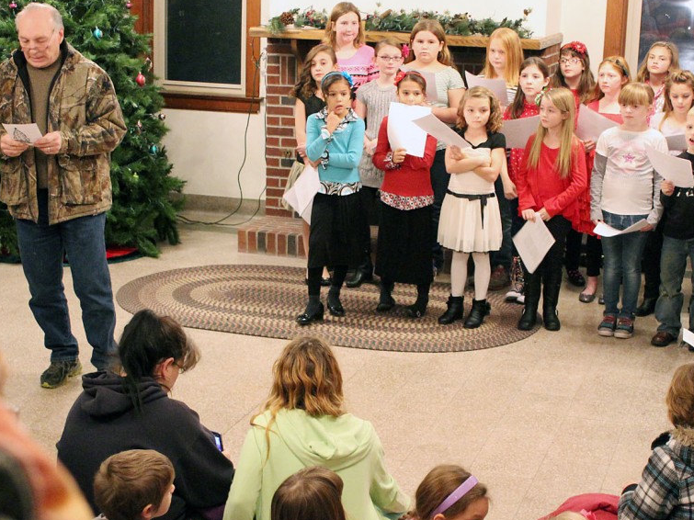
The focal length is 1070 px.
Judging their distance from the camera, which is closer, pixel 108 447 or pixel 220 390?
pixel 108 447

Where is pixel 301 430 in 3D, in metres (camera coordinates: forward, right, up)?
(3.10, -0.13, -0.49)

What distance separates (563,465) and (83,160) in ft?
7.77

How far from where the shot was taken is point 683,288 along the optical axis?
6830 millimetres

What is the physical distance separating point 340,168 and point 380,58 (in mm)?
1032

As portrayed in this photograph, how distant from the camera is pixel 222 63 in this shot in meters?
8.59

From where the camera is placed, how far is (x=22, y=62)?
460 centimetres

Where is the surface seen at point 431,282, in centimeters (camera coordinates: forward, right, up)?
(625, 49, -13)

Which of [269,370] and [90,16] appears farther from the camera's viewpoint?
[90,16]

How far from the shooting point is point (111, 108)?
15.3 feet

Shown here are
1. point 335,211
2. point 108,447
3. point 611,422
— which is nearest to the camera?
point 108,447

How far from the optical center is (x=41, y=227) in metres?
4.69

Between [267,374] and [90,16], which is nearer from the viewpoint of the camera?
[267,374]

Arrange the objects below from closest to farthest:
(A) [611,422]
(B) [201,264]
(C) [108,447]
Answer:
(C) [108,447], (A) [611,422], (B) [201,264]

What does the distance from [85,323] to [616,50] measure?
181 inches

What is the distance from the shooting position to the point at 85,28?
7.16 meters

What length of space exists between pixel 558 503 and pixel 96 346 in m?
2.23

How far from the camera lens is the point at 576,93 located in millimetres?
6497

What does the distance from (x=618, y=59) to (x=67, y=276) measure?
3680 mm

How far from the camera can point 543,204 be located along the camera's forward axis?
5769 millimetres

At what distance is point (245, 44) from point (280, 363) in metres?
5.70

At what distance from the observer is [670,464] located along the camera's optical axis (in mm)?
2875

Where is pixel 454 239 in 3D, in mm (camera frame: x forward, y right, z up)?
(5770, 581, 112)
